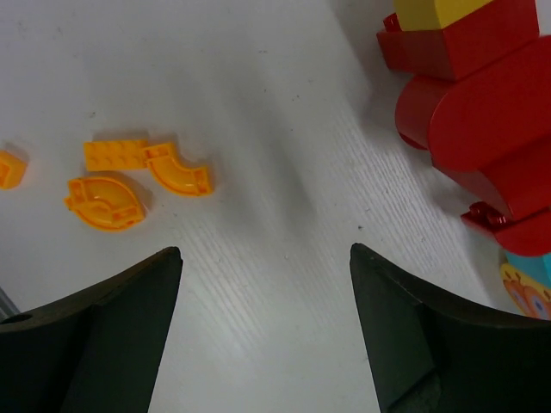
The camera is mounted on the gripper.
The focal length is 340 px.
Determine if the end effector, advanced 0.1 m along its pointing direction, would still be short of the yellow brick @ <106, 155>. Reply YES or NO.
NO
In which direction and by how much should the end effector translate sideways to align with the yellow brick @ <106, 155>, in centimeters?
Laterally, the yellow brick @ <106, 155> lies away from the gripper tips by 8.7 cm left.
